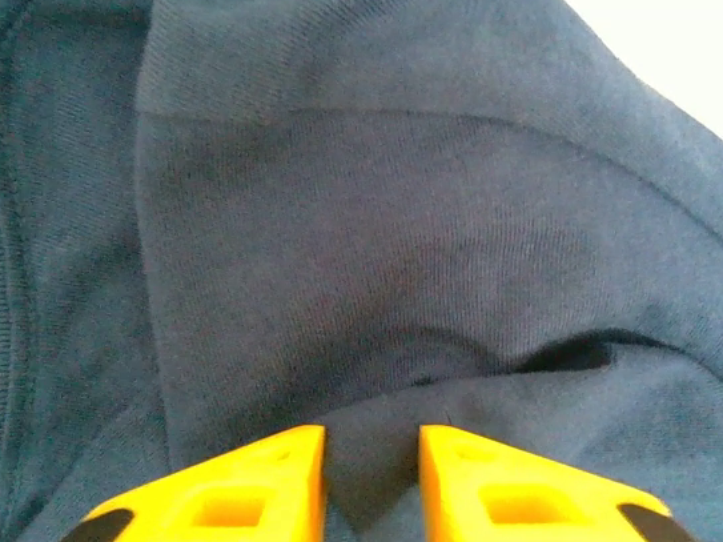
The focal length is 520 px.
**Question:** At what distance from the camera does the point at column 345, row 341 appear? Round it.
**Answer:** 4 in

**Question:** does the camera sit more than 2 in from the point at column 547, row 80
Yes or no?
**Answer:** yes

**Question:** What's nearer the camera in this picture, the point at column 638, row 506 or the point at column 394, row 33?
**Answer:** the point at column 638, row 506

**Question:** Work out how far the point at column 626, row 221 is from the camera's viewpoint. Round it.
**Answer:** 4 in

